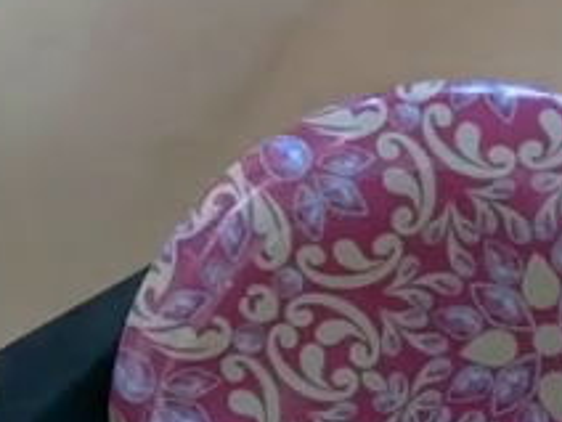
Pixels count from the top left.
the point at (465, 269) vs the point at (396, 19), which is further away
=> the point at (396, 19)
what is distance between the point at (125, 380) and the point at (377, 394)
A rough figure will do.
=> 22 mm
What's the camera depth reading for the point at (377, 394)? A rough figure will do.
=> 74 mm
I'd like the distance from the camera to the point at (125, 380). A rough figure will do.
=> 77 mm
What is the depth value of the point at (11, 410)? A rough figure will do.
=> 70 mm
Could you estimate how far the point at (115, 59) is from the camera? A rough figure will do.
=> 132 mm
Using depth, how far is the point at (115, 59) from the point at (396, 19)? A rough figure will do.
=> 44 mm
